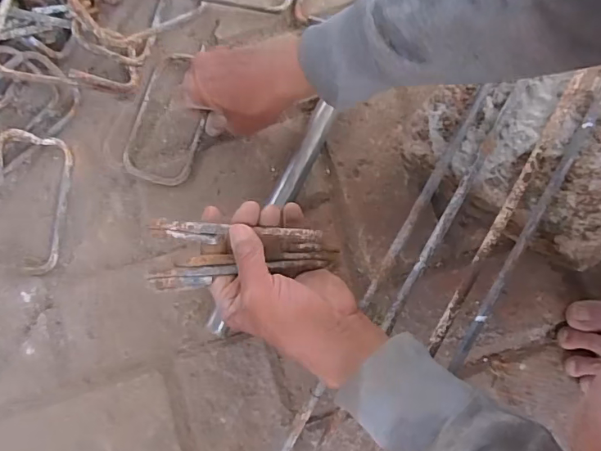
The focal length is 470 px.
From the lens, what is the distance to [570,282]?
0.465m

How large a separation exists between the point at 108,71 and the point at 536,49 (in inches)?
17.68

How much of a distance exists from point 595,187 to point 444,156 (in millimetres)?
138

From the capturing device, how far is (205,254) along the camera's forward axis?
390 mm

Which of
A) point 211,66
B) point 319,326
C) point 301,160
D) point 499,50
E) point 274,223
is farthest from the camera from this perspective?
point 301,160

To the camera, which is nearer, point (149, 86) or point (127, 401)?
point (127, 401)

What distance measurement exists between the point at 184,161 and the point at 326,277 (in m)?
0.227

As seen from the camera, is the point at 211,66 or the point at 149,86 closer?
the point at 211,66

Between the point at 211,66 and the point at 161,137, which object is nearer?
the point at 211,66

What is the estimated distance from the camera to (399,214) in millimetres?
497

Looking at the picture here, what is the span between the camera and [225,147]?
0.529 metres

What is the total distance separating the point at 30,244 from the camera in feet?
1.722

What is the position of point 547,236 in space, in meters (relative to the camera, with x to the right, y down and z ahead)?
(0.222, 0.010, 0.408)

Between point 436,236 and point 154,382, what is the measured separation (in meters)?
0.314

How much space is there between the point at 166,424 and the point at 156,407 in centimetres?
1.9

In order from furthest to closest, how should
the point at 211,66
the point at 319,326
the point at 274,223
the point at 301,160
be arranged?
1. the point at 301,160
2. the point at 211,66
3. the point at 274,223
4. the point at 319,326

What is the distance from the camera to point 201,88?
1.482 feet

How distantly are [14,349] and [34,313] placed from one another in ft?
0.130

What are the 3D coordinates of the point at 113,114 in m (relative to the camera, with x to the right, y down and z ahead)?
(-0.204, -0.123, 0.546)

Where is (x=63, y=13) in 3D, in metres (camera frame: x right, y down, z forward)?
(-0.247, -0.223, 0.527)

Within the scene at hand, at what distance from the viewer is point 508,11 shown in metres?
0.287

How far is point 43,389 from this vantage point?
49.4 centimetres

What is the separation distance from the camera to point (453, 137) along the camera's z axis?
42.6cm
